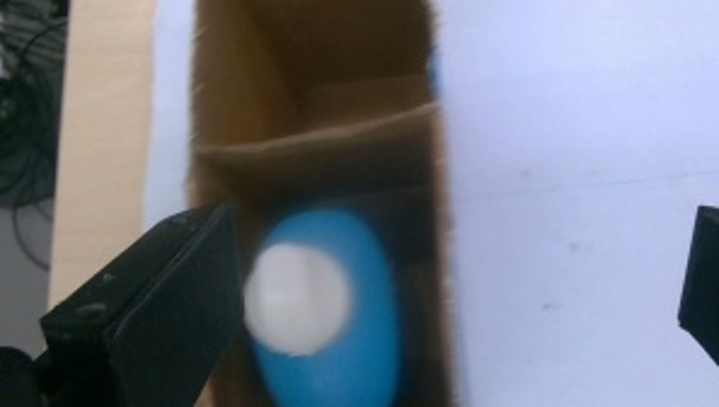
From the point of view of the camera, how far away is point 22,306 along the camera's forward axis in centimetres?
122.9

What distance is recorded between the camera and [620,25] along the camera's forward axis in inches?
13.79

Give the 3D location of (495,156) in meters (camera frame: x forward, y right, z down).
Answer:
(0.346, 0.091, -0.032)

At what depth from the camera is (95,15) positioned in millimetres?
450

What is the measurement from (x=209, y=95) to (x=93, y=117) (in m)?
0.252

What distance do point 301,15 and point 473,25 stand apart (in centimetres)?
13.9

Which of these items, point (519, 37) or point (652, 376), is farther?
point (519, 37)

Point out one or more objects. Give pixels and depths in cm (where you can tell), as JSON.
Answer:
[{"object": "open box", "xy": [257, 93], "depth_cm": 28.4}, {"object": "blue bottle", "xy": [328, 325]}]

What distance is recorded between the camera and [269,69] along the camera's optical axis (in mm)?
305

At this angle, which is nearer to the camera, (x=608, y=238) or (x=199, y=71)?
(x=199, y=71)

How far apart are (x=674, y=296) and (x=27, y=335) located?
1304 millimetres

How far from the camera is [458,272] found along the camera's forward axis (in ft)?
1.097

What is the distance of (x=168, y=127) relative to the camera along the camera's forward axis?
41.2cm

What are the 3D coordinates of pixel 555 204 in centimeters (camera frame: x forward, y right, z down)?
(33.2, 12.8, 0.1)

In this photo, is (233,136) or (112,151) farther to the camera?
(112,151)

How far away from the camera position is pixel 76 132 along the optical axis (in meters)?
0.437

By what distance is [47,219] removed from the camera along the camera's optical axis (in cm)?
125.5

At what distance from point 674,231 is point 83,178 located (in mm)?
429
